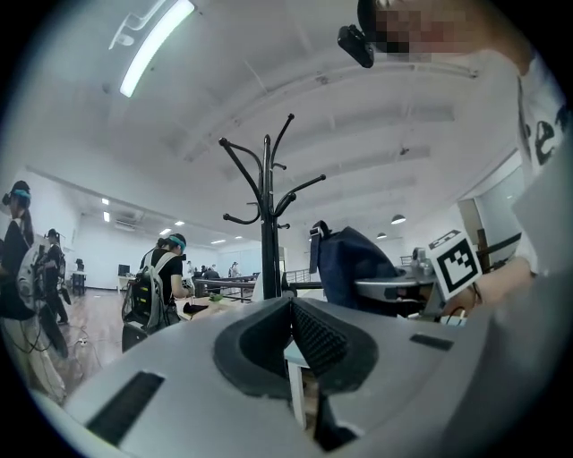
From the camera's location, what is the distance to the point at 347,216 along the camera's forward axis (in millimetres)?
5387

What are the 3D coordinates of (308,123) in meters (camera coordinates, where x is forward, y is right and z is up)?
(2.047, 0.366, 1.884)

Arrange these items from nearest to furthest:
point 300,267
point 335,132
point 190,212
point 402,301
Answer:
point 402,301, point 335,132, point 190,212, point 300,267

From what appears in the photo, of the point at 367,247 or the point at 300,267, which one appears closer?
the point at 367,247

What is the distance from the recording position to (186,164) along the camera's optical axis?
93.71 inches

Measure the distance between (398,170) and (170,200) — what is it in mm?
5734

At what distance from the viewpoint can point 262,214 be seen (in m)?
0.389

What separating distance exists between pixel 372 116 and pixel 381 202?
3687mm

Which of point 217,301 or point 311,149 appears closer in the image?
point 217,301

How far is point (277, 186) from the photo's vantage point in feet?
12.804

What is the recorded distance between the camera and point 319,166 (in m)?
3.207

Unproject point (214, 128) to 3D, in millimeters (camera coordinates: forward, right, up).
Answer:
(1798, -1235, 1697)

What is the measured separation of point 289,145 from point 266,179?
2610 mm

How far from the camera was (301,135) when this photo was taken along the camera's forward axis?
90.61 inches

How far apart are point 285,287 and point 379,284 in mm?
1264

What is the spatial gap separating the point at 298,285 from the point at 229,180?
3086 mm

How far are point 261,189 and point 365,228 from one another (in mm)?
6676

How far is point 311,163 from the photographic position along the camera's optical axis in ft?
10.073

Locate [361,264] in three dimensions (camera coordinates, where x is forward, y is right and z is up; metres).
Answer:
(0.203, 0.121, -0.059)

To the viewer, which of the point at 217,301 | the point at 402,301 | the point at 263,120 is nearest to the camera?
the point at 402,301

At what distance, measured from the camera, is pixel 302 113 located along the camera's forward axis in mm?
1827

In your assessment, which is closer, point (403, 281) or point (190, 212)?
point (403, 281)

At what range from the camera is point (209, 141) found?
203.0 cm
